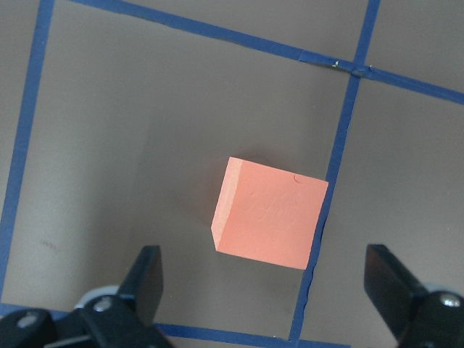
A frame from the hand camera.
<question>Give the horizontal offset in the image from the fingertips to the orange block. Report lengths in cm.</question>
<answer>Right by 0.7 centimetres</answer>
<question>How far does the camera sit from the orange block?
[A] 8.5 centimetres [B] 21.7 centimetres [C] 5.3 centimetres [D] 13.6 centimetres</question>
<answer>B</answer>
